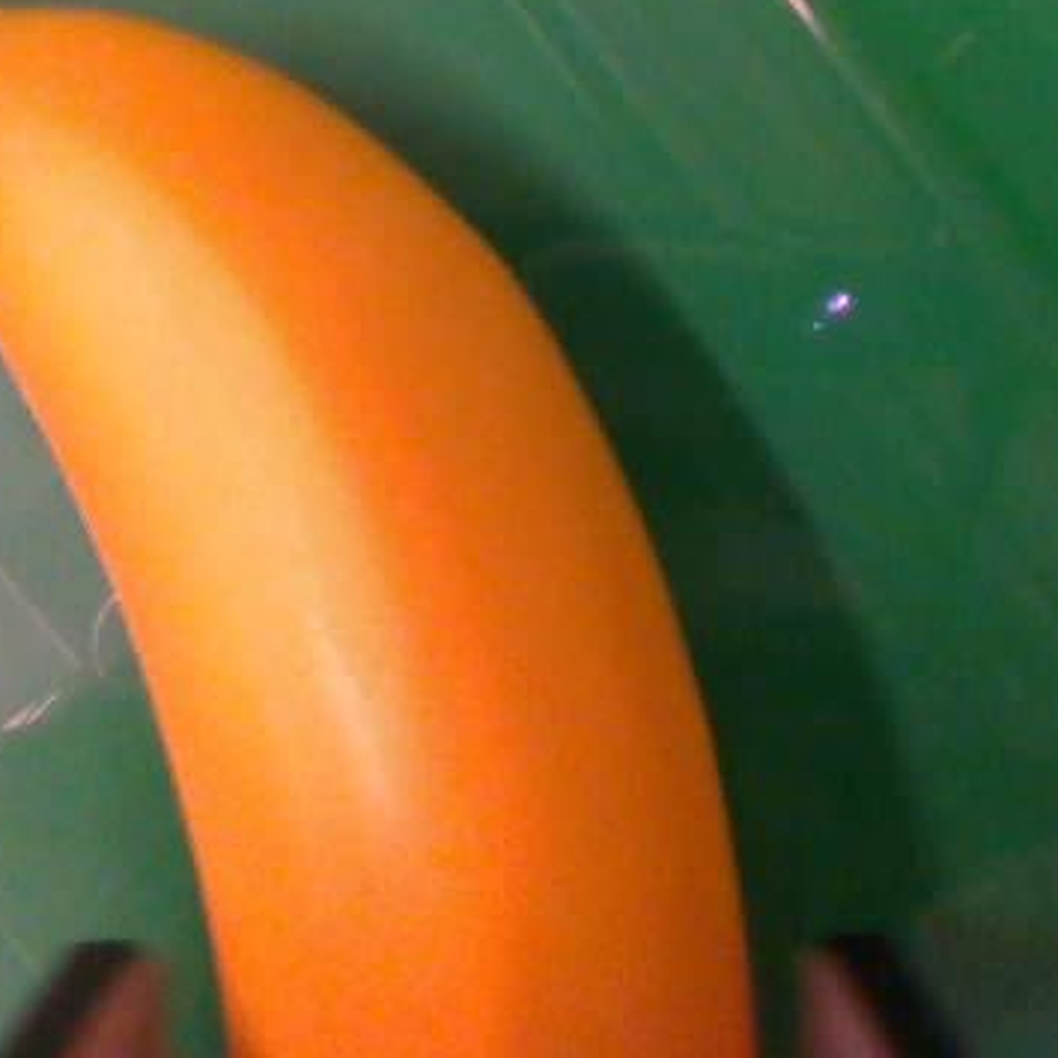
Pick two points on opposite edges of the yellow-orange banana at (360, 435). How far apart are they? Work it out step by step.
Physical size ≈ 3.5 cm
Edge pixels: (109, 576), (549, 331)
Size in the image = √((549 − 109)² + (576 − 331)²) = 504 px
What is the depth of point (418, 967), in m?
0.11
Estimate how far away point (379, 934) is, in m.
0.11
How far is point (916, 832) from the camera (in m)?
0.15
